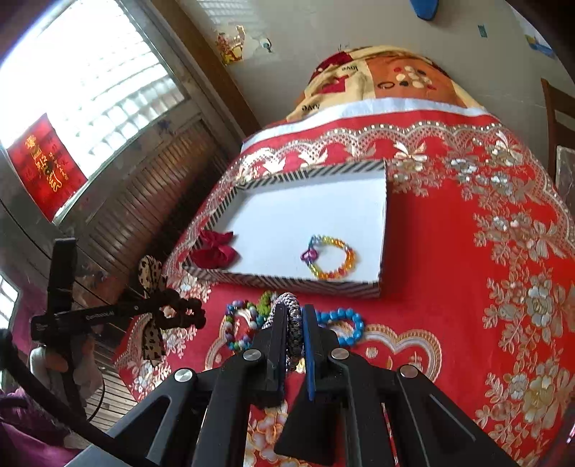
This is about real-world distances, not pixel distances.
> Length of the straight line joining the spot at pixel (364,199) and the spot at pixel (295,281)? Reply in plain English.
About 17.9 centimeters.
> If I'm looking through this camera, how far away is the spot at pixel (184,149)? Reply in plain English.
It's roughly 64.6 centimeters from the lens.
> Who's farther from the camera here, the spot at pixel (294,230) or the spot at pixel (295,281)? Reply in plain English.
The spot at pixel (294,230).
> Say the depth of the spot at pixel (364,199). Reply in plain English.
32.6 centimeters.
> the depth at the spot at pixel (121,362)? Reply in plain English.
The spot at pixel (121,362) sits about 34.2 centimeters away.
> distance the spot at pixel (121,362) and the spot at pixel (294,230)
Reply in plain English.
~47.2 centimeters
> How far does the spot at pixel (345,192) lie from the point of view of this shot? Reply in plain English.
35.5 centimeters from the camera.
